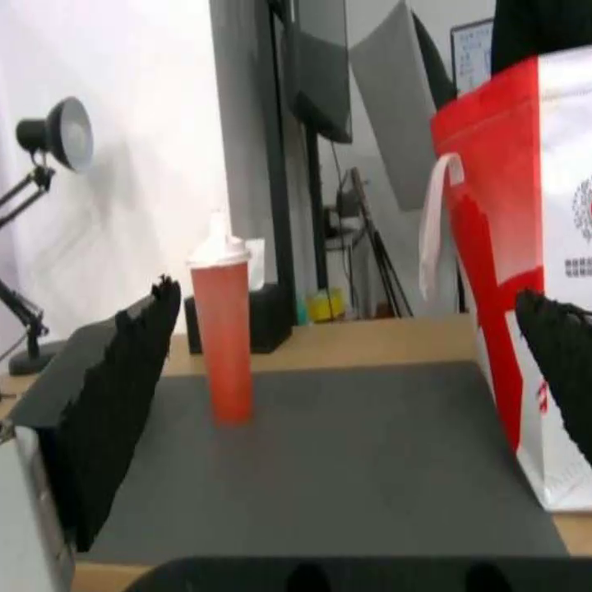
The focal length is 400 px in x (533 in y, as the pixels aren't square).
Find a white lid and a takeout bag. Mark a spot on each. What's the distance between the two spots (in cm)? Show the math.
White lid: at (223, 249), depth: about 52.9 cm
Takeout bag: at (571, 167), depth: about 32.2 cm
Offset across the image: about 33.2 cm
Depth offset = 52.9 - 32.2 = 20.7 cm
Distance = sqrt(offset across the image^2 + depth offset^2) = sqrt(33.2^2 + 20.7^2) = 39.1 cm
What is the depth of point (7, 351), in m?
1.212
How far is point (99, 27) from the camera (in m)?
1.035
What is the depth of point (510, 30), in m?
1.086
